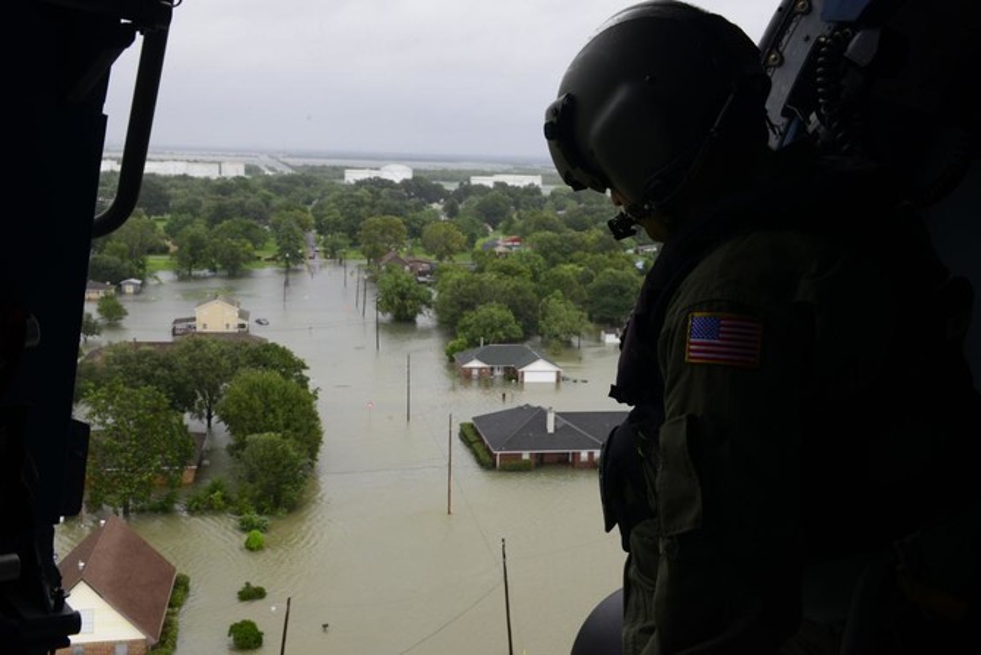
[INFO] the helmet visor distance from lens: 6.6 ft
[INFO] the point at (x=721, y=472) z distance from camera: 6.1 ft
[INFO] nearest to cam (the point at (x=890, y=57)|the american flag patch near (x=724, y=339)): the american flag patch near (x=724, y=339)
